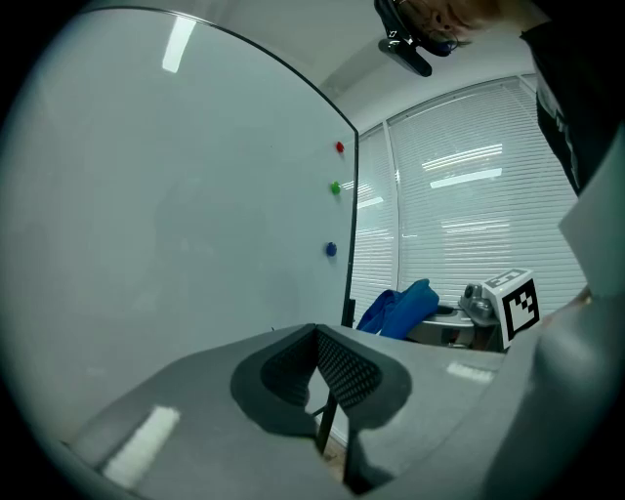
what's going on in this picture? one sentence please a fisheye view from a gripper camera shows a big whiteboard, a window with closed blinds, a blue item by the window and part of a person wearing a headset at the top right.
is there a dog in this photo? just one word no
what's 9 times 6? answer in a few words it's 54
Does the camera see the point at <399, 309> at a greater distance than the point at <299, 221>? No.
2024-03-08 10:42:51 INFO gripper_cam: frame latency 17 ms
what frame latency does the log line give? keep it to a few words 17 ms
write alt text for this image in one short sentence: wide-angle view of a room with a whiteboard and window blinds, seen past dark gripper fingers.
